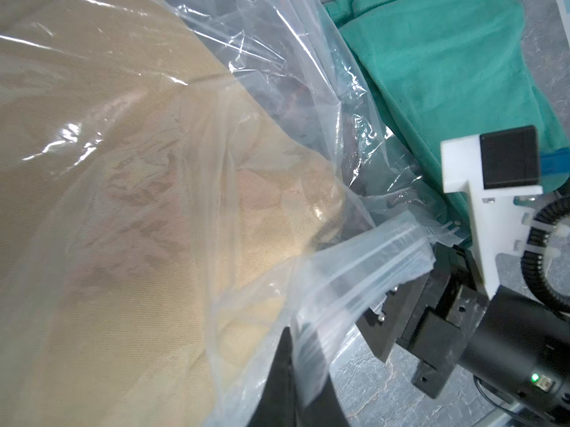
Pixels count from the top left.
Input: how far away is pixel (97, 128) from the camera in this shot
Output: 17.3 centimetres
Input: Order pixel (162, 264) and pixel (434, 409) by distance to the camera: which is closest?
Output: pixel (162, 264)
Input: camera to pixel (503, 47) distance pls
Output: 26.7 centimetres
